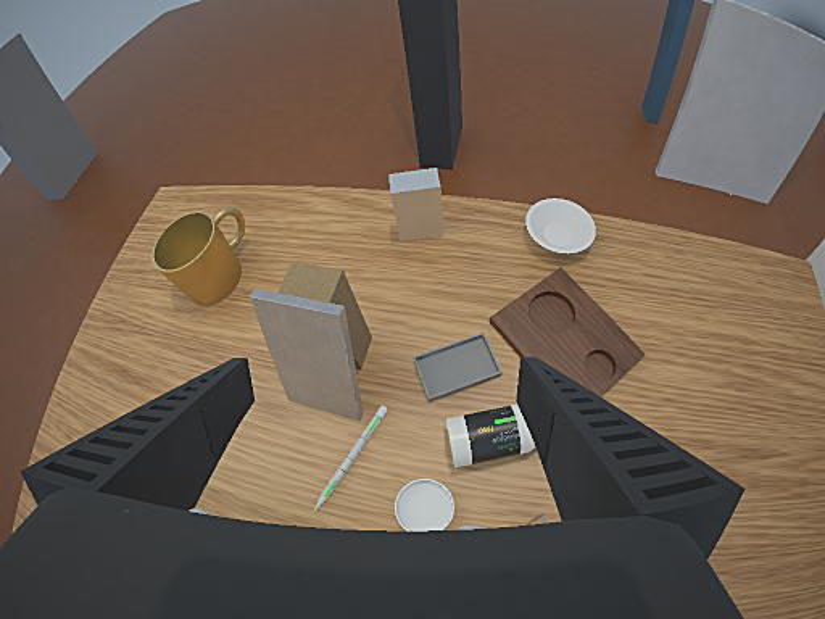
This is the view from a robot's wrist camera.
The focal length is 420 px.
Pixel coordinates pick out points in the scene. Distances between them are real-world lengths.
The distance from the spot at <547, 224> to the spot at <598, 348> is 0.17 m.
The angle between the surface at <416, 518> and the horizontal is 1°.
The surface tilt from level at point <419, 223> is 90°.
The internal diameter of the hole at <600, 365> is 0.03 m.
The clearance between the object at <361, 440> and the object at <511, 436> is 0.06 m.
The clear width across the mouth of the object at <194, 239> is 0.08 m.
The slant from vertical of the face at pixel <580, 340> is 90°.
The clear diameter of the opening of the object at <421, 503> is 0.05 m.
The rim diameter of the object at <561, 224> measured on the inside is 0.07 m.
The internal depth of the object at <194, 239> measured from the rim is 0.08 m.
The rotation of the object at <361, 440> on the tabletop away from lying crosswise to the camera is 58°.
